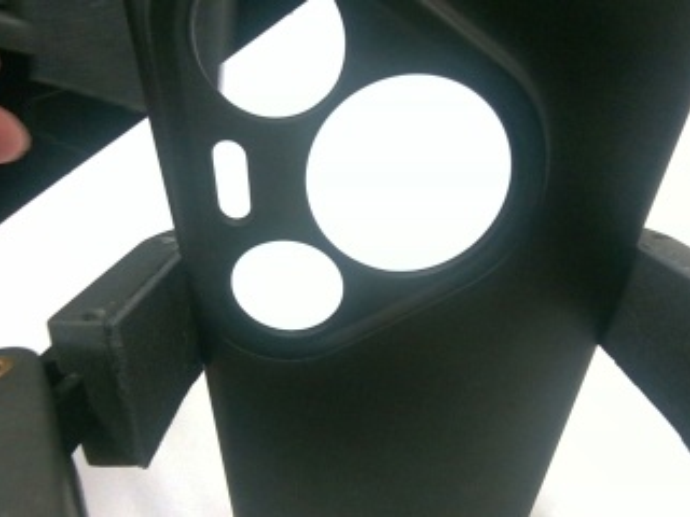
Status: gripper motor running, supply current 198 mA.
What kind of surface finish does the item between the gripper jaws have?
Plain, smooth and matte
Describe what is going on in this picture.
A black phone case with several camera cutouts is positioned between two dark gripper jaws. Bright white shows behind it and through its openings, and part of a fingertip is visible at the left edge.
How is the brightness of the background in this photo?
The background is very bright and washed out to nearly pure white.
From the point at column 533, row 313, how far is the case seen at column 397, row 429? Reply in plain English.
About 1.4 inches apart.
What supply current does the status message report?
The status message reports a supply current of 198 mA.
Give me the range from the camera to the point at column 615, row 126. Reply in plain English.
Roughly 2.6 inches from the viewpoint.
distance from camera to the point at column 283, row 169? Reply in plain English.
3.1 inches.
